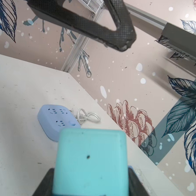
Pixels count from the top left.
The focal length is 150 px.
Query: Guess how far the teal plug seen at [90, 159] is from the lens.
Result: 8.2 centimetres.
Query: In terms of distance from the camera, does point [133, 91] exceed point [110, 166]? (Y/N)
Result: Y.
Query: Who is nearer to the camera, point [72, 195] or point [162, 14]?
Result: Point [72, 195].
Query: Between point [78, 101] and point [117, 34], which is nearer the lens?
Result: Point [117, 34].
